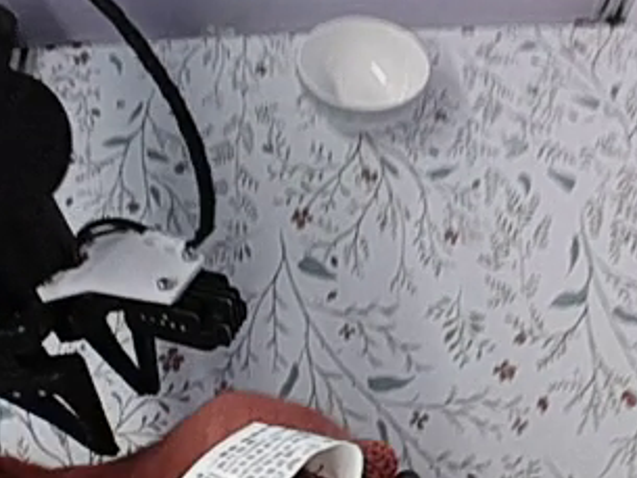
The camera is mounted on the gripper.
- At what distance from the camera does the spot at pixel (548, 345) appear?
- 542 millimetres
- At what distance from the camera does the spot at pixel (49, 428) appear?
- 476 millimetres
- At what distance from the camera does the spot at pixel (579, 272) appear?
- 580 millimetres
